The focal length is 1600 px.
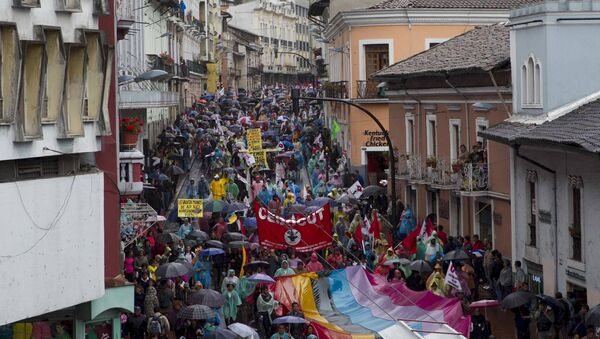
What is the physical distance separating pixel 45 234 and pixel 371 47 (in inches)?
1509

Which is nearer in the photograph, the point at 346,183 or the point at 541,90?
the point at 541,90

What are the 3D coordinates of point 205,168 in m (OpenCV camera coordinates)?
(-3.53, -0.04, 59.75)

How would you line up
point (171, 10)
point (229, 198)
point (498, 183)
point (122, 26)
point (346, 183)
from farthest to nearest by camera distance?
point (171, 10) > point (346, 183) > point (229, 198) > point (498, 183) > point (122, 26)

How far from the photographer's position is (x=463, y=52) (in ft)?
133

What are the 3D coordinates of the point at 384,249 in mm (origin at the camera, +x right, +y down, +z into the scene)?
(1777, 1682, 33594)

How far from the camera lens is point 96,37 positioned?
20.5 metres

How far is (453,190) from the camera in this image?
38.5 meters

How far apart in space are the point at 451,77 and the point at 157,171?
48.7ft

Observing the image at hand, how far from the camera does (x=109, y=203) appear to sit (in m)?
22.2

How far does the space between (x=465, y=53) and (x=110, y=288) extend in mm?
19955

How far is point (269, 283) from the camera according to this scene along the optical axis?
92.7 feet

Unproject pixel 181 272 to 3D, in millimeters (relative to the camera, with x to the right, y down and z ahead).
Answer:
(-2147, 1867, 28953)

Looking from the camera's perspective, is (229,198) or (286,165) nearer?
(229,198)

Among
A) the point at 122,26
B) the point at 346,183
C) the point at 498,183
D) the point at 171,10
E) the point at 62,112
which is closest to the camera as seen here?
the point at 62,112

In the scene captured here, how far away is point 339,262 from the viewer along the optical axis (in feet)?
103

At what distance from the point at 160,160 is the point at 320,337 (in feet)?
108

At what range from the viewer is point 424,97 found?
139 feet

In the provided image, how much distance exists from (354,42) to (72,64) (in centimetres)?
3727

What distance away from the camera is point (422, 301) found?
24906mm

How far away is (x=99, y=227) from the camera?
67.9 feet

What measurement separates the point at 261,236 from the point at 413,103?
516 inches

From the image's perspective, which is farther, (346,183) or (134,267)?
(346,183)
